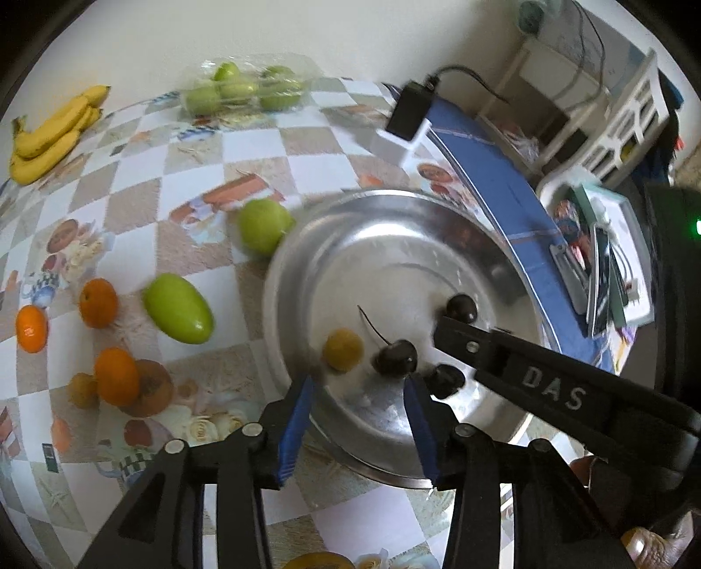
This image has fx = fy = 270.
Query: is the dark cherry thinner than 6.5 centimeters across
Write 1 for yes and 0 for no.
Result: 1
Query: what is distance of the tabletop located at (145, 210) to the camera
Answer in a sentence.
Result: Looking through the camera, the tabletop is about 17.6 centimeters away.
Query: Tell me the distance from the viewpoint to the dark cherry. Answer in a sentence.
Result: The camera sees the dark cherry at a depth of 17.3 centimeters.
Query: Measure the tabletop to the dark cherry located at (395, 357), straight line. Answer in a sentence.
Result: A straight line from the tabletop to the dark cherry would be 24.7 centimeters long.
